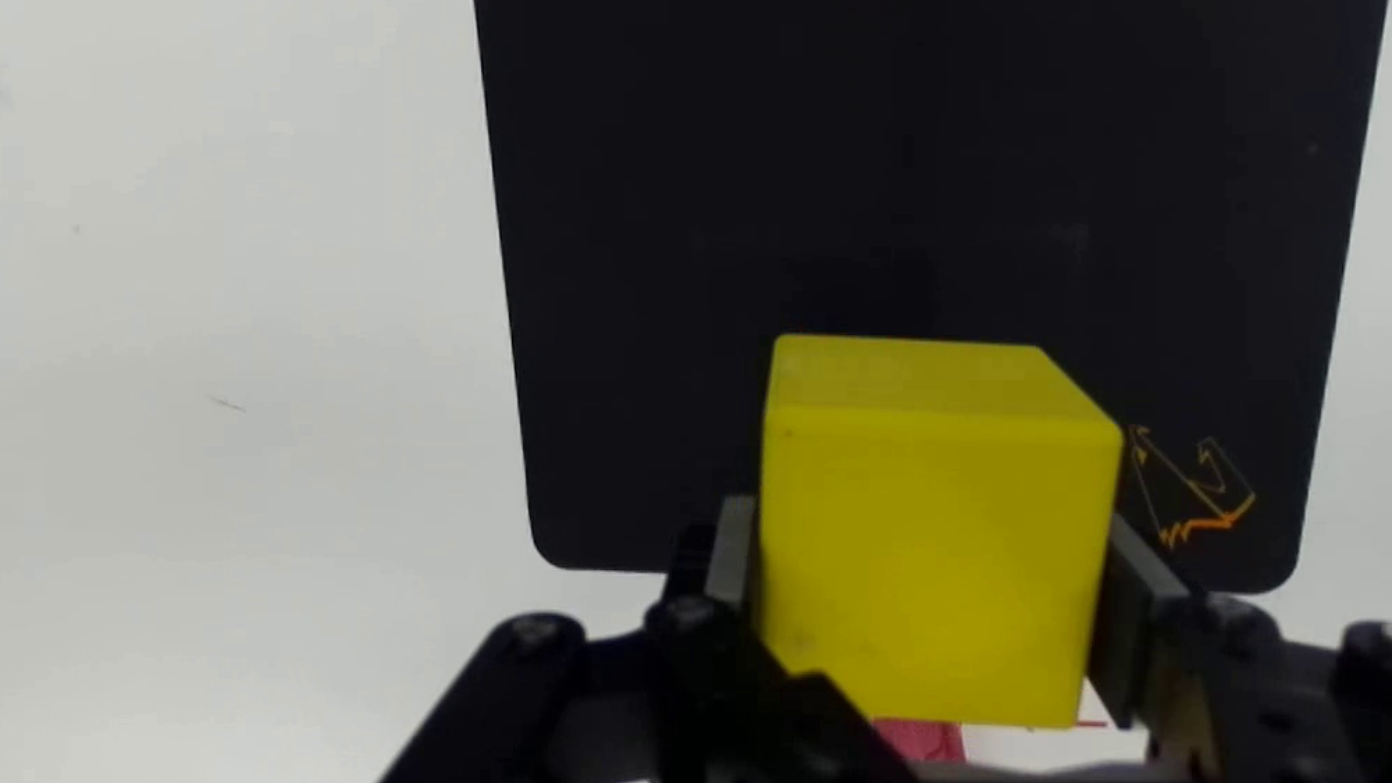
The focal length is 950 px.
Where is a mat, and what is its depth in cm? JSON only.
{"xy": [931, 142], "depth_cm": 41.0}
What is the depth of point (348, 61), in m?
0.44
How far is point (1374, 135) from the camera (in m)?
0.38
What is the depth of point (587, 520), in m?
0.49
